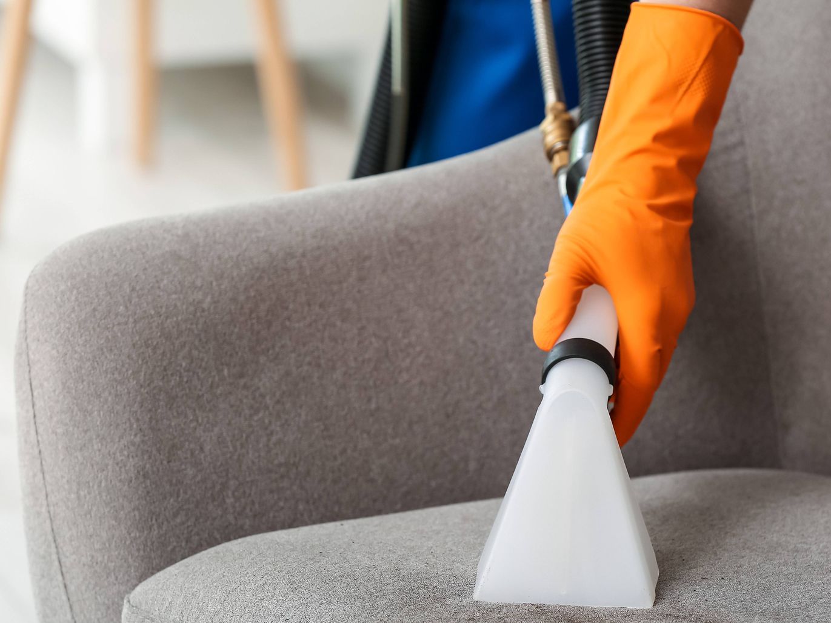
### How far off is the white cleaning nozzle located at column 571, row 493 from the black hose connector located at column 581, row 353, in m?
0.080 meters

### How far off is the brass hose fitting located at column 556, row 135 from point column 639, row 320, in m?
0.194 meters

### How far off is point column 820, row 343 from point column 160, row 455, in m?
0.481 meters

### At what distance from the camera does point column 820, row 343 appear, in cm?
102.8 centimeters

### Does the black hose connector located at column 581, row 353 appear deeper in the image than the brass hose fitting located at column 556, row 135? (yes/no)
no

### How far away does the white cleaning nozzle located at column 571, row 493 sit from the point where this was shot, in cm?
75.1 centimeters

